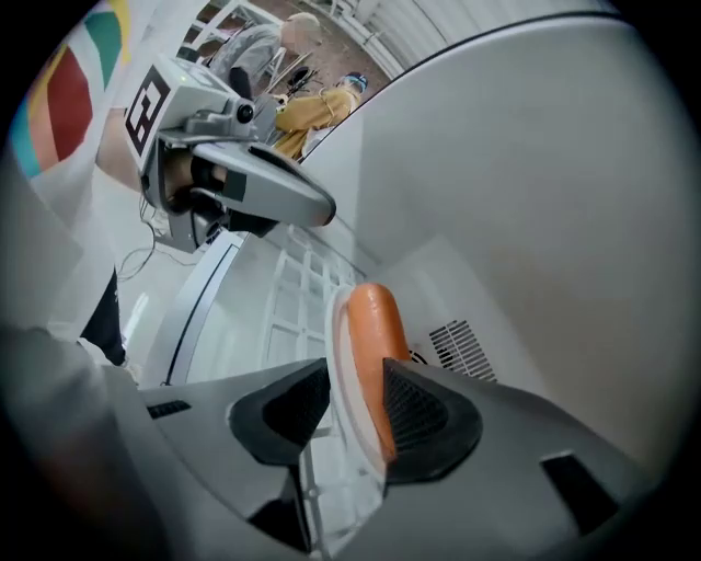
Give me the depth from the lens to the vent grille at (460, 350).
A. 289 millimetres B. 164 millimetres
B. 164 millimetres
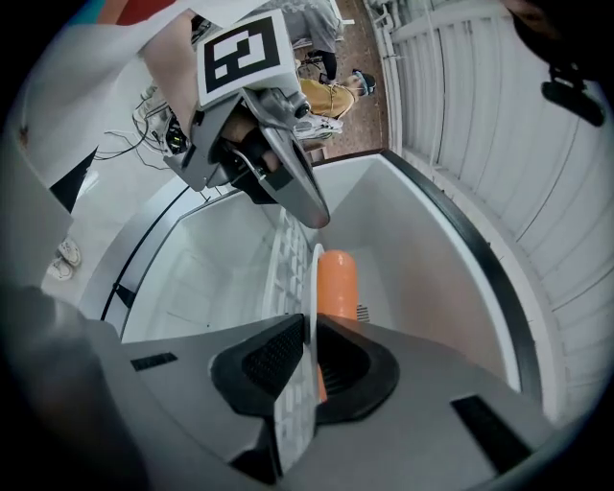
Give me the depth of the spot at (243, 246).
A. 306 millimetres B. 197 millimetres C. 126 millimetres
A. 306 millimetres
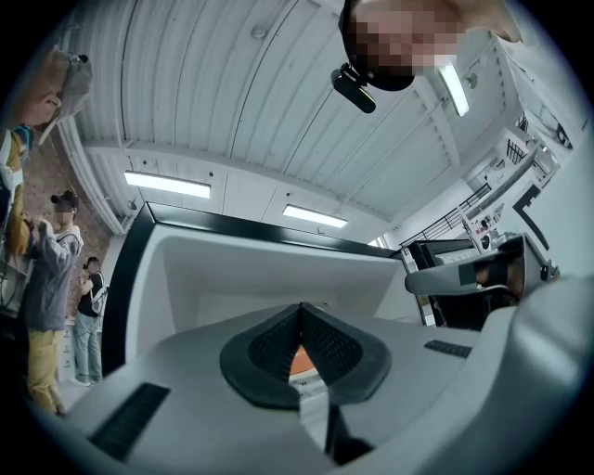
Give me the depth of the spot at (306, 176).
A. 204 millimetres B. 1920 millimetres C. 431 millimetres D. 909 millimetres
B. 1920 millimetres
